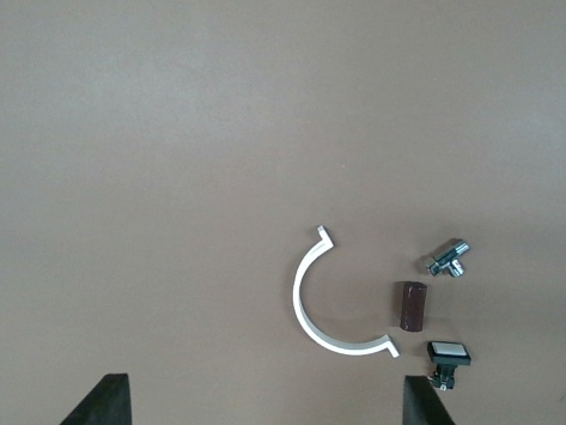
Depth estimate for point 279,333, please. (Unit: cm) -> I'd estimate 63.3 cm.
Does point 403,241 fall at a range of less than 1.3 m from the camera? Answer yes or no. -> Yes
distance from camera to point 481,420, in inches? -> 24.8 in or so.
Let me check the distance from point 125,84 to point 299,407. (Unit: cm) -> Just about 49.6 cm.
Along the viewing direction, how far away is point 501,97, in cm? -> Maybe 57.1 cm.
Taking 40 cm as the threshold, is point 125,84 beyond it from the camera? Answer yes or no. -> Yes
